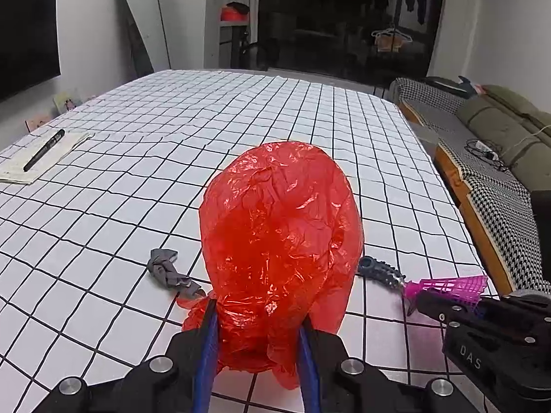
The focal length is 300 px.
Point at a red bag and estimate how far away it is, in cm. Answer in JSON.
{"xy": [280, 242], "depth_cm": 11.2}
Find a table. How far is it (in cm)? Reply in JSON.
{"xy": [58, 247], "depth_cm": 26.7}
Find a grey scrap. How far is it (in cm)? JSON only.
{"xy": [167, 270], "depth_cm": 24.6}
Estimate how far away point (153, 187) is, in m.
0.360
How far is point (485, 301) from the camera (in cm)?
17.0
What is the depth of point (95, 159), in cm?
41.4
